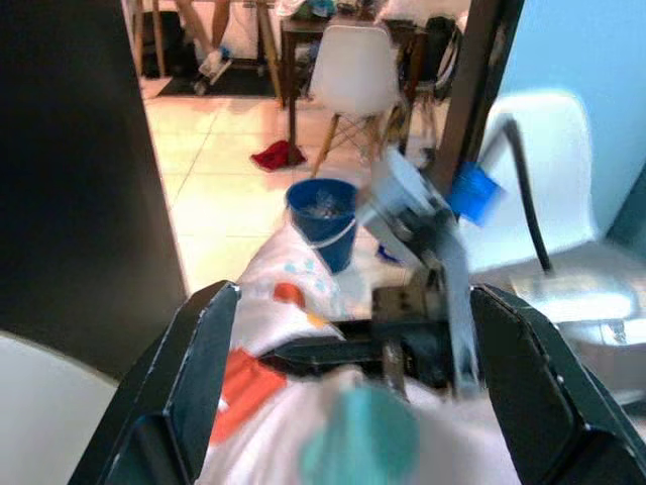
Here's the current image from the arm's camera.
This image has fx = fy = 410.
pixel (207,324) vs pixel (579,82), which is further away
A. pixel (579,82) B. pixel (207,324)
A
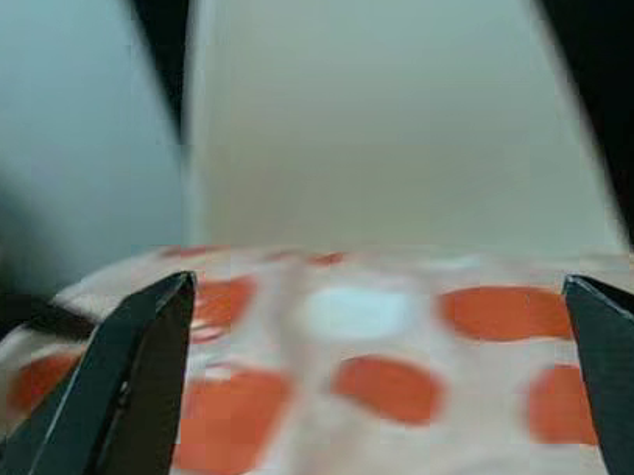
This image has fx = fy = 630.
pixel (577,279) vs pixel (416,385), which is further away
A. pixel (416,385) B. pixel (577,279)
A
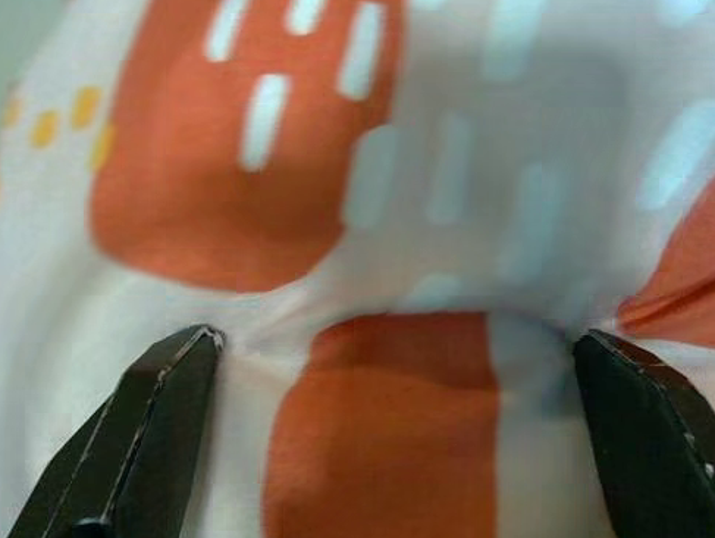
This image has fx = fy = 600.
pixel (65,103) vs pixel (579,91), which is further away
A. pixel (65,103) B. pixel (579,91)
A
